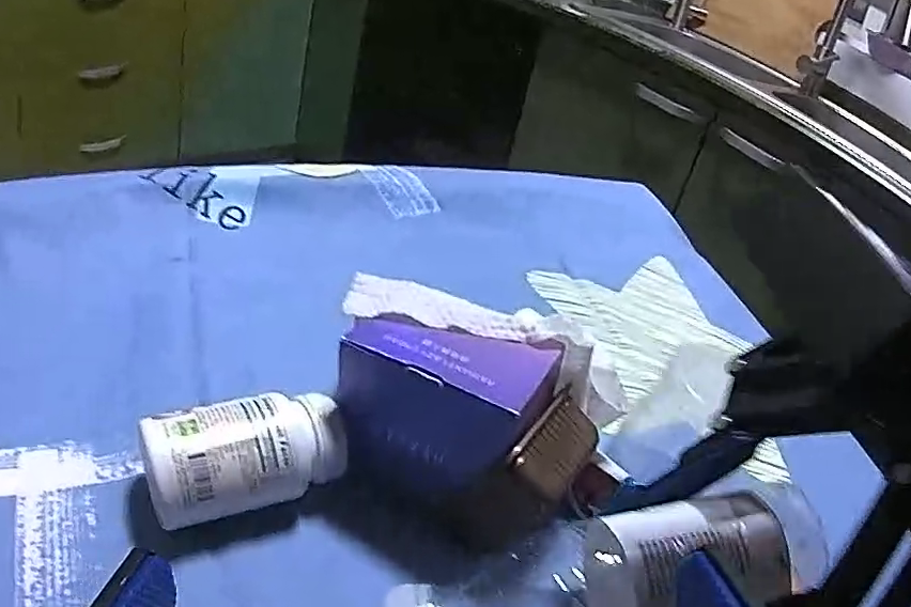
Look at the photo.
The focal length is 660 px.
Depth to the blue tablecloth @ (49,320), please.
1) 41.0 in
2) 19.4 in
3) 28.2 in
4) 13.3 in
4
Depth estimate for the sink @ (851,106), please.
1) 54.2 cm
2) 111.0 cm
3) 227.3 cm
2
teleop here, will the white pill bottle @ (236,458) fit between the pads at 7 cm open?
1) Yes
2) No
1
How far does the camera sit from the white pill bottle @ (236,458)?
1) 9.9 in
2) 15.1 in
1
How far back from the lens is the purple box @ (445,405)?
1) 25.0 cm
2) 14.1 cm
1
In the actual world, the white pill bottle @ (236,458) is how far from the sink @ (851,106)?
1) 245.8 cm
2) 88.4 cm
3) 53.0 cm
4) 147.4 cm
4
